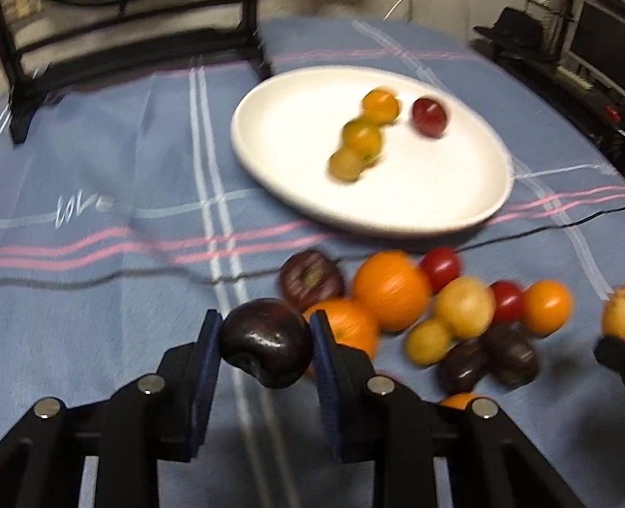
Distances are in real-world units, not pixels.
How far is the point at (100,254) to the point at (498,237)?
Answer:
30.4 centimeters.
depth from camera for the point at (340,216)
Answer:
21.8 centimeters.
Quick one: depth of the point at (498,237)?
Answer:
26.0 centimeters.
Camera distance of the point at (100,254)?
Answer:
21.0 centimeters.
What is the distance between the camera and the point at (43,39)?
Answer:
28.8 centimeters.
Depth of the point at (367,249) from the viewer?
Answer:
24.6 centimeters.
